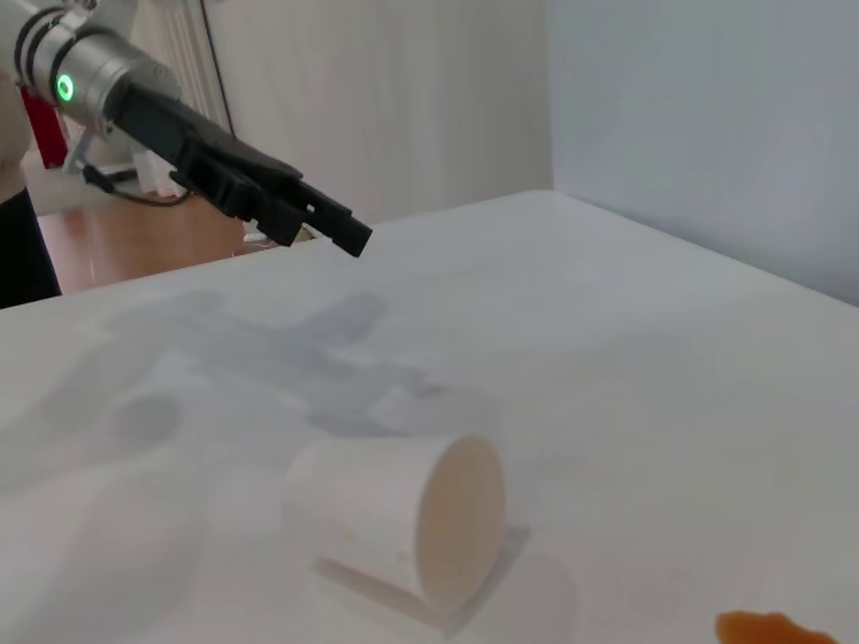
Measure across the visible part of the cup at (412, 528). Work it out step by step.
Actual size: about 9.5 cm
Edge pixels: (291, 532), (505, 525)
Size in the image = sqrt((505 - 291)^2 + (532 - 525)^2) = 214 px
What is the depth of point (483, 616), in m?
0.342
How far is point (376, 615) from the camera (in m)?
0.349
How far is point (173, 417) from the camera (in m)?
0.525
